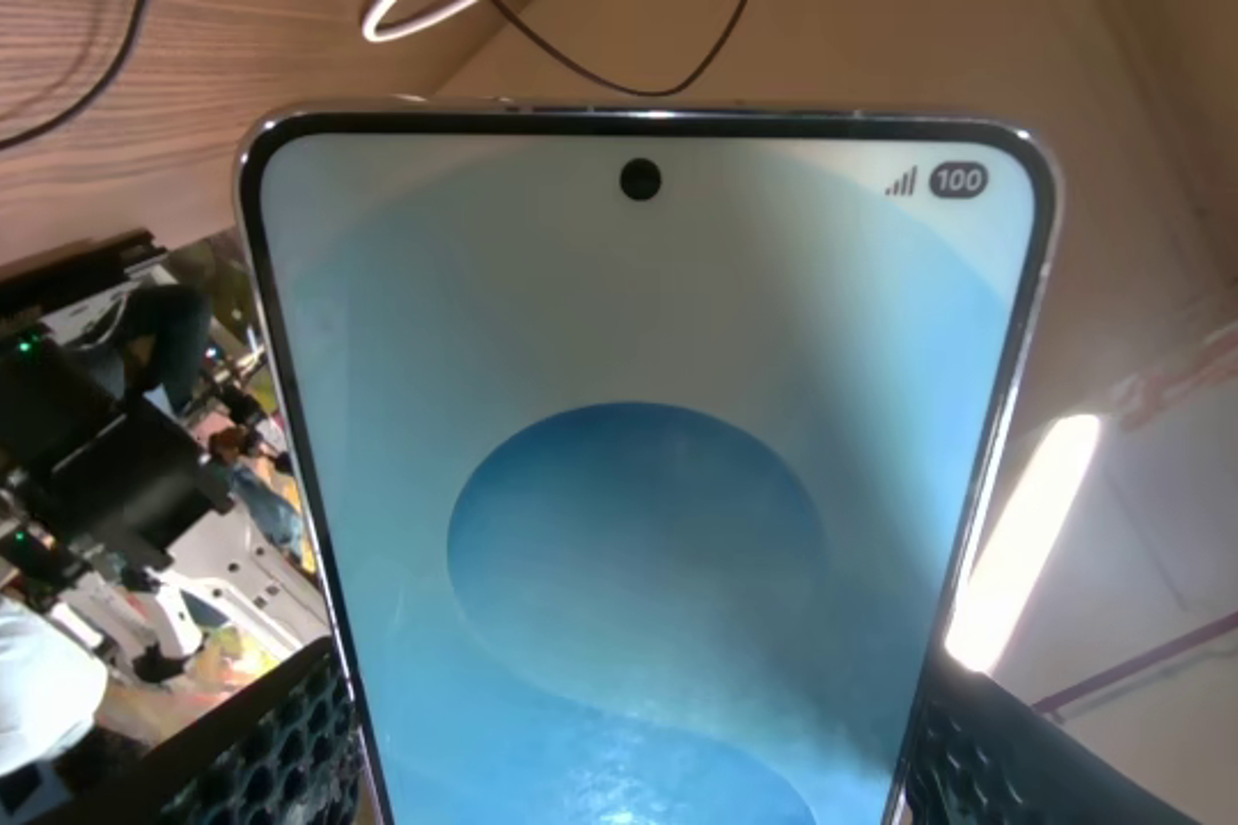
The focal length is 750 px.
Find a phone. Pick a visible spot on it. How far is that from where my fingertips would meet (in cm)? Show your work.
Where the fingertips would meet: pixel (630, 679), depth ≈ 9.5 cm
Phone: pixel (649, 324), depth ≈ 7.0 cm
Forward = object depth - fingertip depth = 7.0 - 9.5 = -2.5 cm
Right of the fingertips ≈ 0.2 cm
Down from the fingertips ≈ -4.2 cm
Distance = √(forward² + right² + down²) = √((-2.5)² + 0.2² + (-4.2)²) = 4.9 cm
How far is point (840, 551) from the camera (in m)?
0.080
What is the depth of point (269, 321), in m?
0.070
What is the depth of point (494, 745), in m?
0.094
